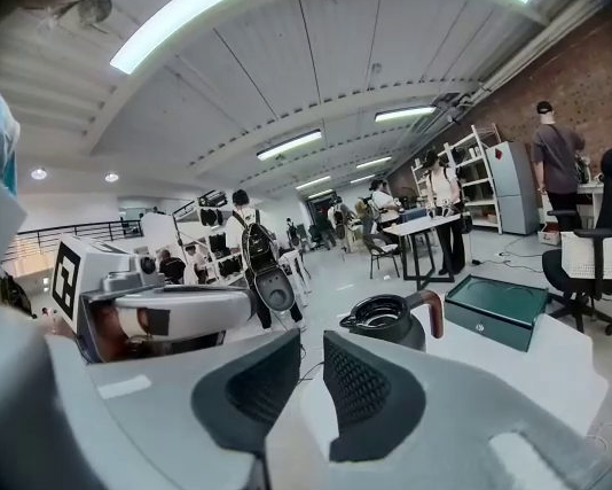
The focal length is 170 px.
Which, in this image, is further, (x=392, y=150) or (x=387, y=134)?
(x=392, y=150)

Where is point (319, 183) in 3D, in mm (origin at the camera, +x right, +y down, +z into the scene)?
(383, -1827, 4918)

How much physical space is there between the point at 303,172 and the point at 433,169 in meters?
3.639

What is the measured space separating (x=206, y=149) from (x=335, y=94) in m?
2.299

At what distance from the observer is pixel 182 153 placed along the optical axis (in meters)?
2.368

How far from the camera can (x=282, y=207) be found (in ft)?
15.469

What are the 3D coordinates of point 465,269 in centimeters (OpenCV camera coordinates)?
(199.3, 30.1, 167.9)

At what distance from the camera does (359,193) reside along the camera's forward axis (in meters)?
5.375

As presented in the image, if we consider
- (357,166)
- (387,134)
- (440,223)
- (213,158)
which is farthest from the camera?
(357,166)

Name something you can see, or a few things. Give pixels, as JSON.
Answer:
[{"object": "cup", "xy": [385, 320]}]

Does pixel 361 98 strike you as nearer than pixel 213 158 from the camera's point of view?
Yes

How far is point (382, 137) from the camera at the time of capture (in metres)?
3.949

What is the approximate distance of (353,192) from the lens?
5.370 meters

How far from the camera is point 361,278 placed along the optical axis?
2719mm

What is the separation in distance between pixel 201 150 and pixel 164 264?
212.1 centimetres

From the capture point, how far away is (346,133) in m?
3.489

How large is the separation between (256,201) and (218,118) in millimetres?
2708

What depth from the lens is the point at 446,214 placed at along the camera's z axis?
1.574m
